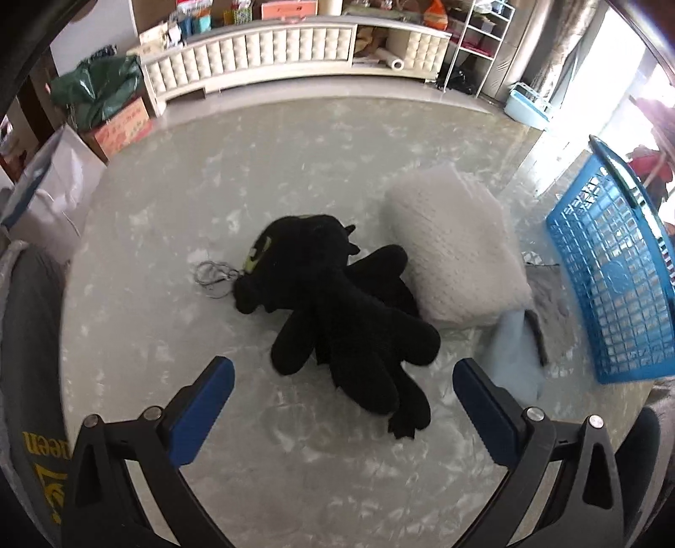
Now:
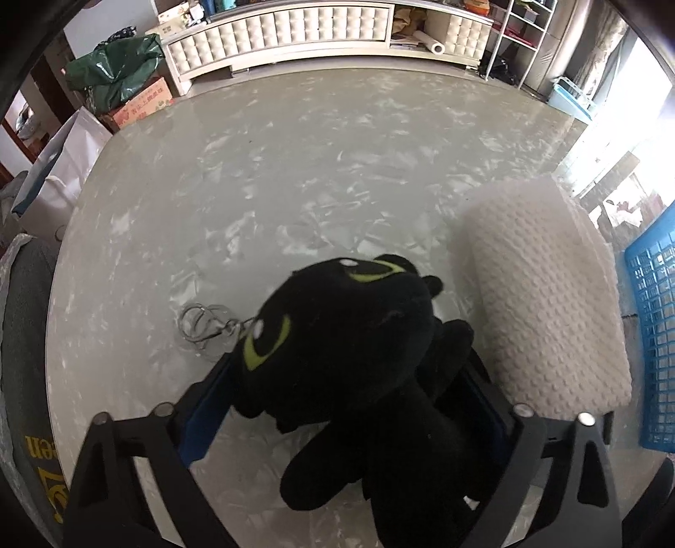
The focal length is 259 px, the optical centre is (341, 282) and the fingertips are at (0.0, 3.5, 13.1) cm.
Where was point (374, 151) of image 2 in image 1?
[330, 158]
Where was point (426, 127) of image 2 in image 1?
[382, 136]
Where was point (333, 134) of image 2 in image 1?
[299, 145]
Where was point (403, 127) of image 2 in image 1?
[360, 137]
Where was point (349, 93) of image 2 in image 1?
[313, 110]
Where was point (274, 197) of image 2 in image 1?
[258, 194]
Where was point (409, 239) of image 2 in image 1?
[350, 214]
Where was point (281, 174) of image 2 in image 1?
[262, 177]
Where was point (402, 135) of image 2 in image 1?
[359, 145]
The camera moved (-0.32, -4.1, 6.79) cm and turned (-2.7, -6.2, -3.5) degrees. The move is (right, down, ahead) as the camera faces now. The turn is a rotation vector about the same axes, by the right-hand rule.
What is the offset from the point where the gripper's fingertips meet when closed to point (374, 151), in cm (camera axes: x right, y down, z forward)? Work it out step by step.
In image 1: (330, 158)
Lens distortion: too large to triangulate
Depth by eye ≈ 16.0 cm
Right of the camera ≈ 2.3 cm
Down from the camera ≈ -9.0 cm
Offset = (right, down, depth) − fingertips = (2.3, -9.0, 16.0) − (0.0, 3.5, 13.1) = (2.3, -12.5, 2.9) cm
Would the fingertips close on that exact spot? no
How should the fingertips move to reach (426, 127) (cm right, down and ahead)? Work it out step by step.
In image 1: (382, 136)
Lens distortion: too large to triangulate
Depth by eye ≈ 17.2 cm
Right of the camera ≈ 6.8 cm
Down from the camera ≈ -12.5 cm
Offset = (right, down, depth) − fingertips = (6.8, -12.5, 17.2) − (0.0, 3.5, 13.1) = (6.8, -16.0, 4.1) cm
Would the fingertips close on that exact spot? no
